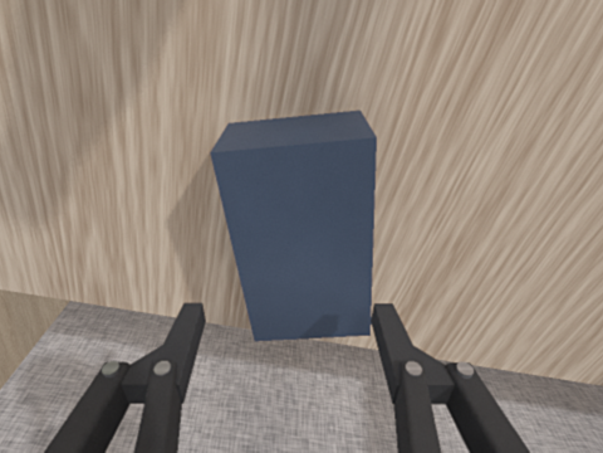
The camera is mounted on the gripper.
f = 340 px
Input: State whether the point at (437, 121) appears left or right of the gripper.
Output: Right.
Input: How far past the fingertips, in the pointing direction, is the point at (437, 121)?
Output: 2.0 inches.
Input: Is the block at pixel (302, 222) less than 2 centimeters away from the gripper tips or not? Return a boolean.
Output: False
